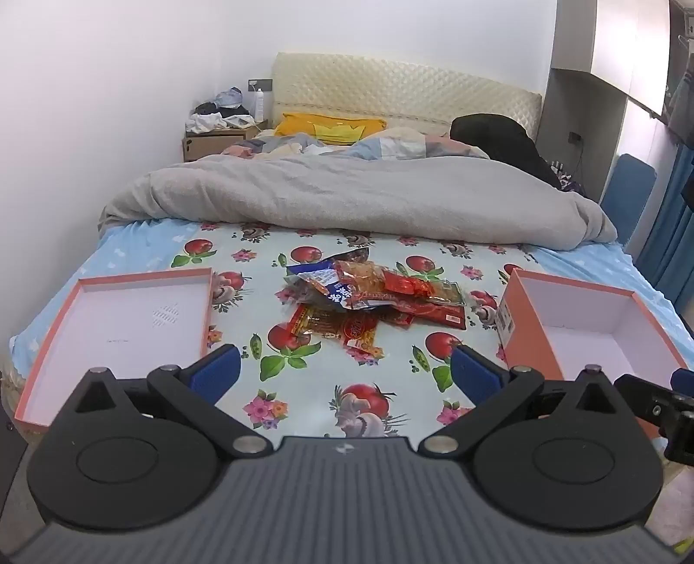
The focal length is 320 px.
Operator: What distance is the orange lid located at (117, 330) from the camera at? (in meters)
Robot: 0.449 m
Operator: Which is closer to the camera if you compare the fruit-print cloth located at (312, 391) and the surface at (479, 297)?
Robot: the fruit-print cloth located at (312, 391)
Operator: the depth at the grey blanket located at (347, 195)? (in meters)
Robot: 0.815 m
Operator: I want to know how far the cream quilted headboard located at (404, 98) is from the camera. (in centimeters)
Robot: 182.3 cm
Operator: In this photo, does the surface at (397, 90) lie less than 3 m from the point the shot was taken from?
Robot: yep
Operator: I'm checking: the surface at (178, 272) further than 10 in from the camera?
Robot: yep
